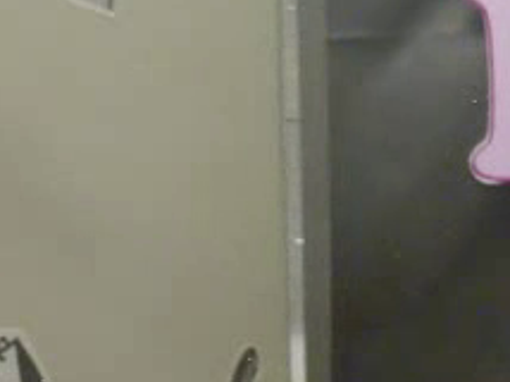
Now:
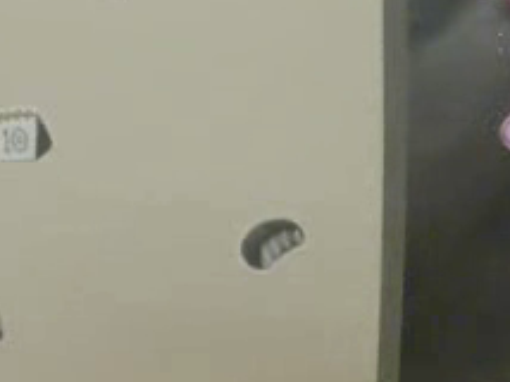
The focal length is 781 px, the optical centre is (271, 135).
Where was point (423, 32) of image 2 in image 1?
[376, 47]
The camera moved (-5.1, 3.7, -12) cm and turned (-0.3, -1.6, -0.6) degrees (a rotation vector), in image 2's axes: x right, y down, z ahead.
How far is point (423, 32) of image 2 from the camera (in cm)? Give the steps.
Match in image 1: (376, 47)
Lens distortion: too large to triangulate
Estimated depth ≈ 104.1 cm
